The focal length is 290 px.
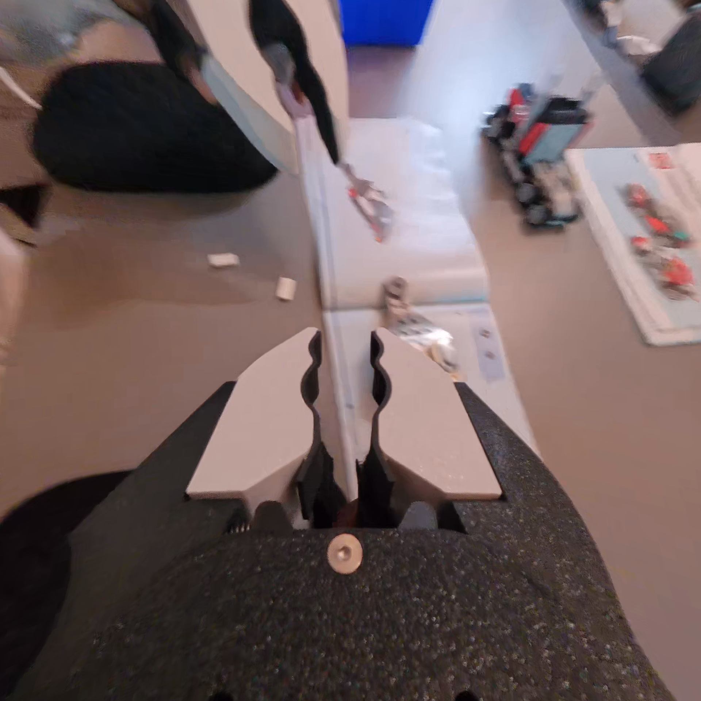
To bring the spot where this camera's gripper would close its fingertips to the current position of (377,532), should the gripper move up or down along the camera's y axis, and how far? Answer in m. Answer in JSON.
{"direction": "down", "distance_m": 0.041}

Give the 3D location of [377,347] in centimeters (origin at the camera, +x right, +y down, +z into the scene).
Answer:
(1.1, -0.1, 12.1)

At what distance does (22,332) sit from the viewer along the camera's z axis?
7.30 inches

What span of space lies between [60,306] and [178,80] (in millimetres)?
204

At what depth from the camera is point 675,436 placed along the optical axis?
0.209m

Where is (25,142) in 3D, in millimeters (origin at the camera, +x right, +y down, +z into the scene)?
(-257, -164, 232)

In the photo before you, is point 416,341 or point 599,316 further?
point 599,316

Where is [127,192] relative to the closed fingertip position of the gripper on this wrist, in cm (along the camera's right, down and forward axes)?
(-17.0, -11.3, 8.2)

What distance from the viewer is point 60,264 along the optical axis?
0.664 ft

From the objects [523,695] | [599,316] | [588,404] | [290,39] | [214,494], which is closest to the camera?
[523,695]

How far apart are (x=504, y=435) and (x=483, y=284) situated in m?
0.181

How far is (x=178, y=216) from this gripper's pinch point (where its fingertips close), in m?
0.180

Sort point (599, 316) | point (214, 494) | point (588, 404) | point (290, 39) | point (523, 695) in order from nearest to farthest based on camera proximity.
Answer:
point (523, 695) → point (214, 494) → point (290, 39) → point (588, 404) → point (599, 316)

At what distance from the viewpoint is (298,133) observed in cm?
26.5

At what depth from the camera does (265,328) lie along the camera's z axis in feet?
0.669

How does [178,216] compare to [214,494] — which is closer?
[214,494]

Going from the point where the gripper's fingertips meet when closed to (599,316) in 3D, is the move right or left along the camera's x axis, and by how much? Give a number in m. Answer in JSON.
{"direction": "right", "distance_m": 0.202}

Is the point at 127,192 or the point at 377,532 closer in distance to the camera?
the point at 377,532

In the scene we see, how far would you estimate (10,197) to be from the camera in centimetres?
21.5

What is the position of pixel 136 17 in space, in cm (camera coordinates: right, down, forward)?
(-11.4, -17.7, 15.6)

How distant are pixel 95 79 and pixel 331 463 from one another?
0.341m

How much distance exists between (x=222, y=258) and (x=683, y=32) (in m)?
0.545

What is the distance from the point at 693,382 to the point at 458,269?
199 mm

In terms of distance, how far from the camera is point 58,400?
0.175 meters

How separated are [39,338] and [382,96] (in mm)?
355

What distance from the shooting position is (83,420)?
173mm

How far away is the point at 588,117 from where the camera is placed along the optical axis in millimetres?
230
